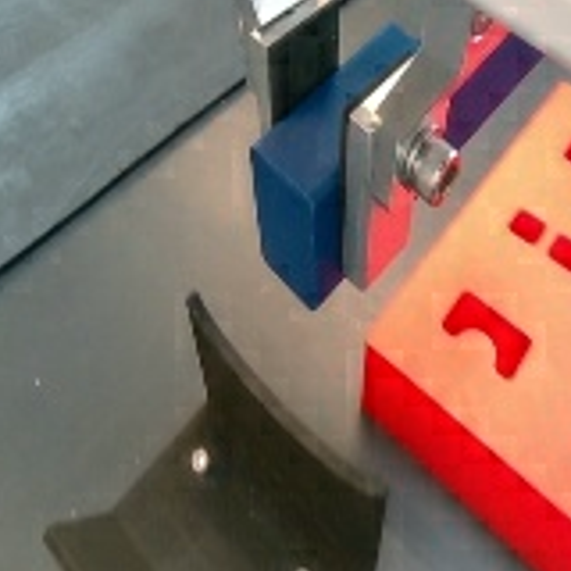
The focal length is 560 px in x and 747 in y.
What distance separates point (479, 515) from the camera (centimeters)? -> I'd say 28.6 cm.
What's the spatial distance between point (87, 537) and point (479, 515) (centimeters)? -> Estimated: 20.0 cm.
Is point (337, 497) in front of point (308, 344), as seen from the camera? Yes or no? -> yes
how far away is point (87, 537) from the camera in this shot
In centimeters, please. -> Roughly 26.9 cm.
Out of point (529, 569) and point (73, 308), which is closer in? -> Point (529, 569) is closer to the camera.
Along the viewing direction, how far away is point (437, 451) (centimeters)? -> I'd estimate 28.8 cm.
